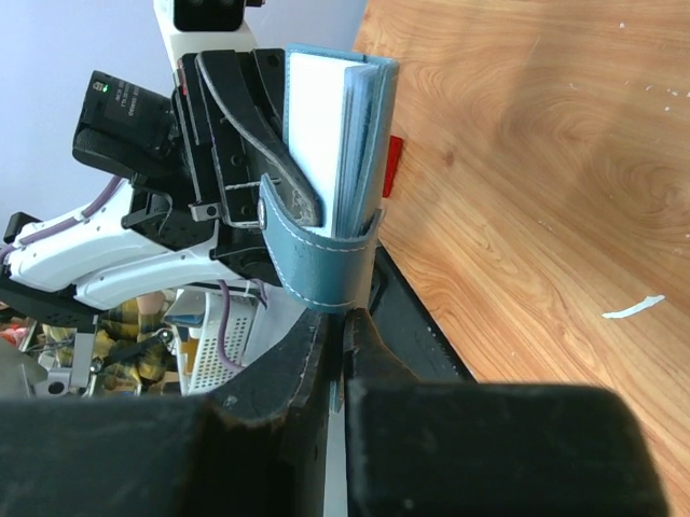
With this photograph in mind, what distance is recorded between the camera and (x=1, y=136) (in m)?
0.657

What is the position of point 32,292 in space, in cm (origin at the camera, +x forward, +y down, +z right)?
(49.8, 3.6, -33.1)

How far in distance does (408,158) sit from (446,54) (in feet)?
0.335

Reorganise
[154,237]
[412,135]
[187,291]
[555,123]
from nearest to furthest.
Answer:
[555,123] → [154,237] → [412,135] → [187,291]

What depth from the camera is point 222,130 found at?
26.7 centimetres

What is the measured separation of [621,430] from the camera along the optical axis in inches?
1.26

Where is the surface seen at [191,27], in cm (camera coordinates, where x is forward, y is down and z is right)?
(27.3, -13.6, -9.0)

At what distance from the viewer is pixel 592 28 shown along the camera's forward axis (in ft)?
0.903

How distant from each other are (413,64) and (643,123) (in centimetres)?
29.0

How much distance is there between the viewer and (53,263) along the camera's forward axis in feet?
1.532

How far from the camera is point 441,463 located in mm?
30

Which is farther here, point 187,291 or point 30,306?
point 187,291

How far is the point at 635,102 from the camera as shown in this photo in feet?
0.791

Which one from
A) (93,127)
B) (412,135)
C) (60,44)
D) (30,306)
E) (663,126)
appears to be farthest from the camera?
(60,44)

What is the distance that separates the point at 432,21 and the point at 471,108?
0.466 ft

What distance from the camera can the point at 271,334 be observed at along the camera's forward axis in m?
0.802

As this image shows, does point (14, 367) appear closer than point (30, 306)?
No

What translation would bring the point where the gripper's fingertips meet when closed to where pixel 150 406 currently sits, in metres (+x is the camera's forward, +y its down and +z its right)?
(-0.116, -0.007, -0.013)

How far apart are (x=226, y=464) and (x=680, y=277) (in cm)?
23.8

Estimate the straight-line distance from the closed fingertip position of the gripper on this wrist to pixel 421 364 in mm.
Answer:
259

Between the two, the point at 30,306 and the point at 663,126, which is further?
the point at 30,306

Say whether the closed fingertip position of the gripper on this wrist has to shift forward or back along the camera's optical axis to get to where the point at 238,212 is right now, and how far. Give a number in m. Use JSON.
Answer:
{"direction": "forward", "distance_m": 0.128}

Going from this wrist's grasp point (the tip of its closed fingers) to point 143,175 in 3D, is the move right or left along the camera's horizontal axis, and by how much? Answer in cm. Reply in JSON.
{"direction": "left", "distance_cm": 14.3}

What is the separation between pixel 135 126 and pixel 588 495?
1.134 ft

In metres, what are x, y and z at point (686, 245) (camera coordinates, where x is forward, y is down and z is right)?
(0.208, -0.006, 0.159)

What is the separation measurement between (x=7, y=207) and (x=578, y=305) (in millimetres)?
798

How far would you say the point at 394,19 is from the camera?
0.541 m
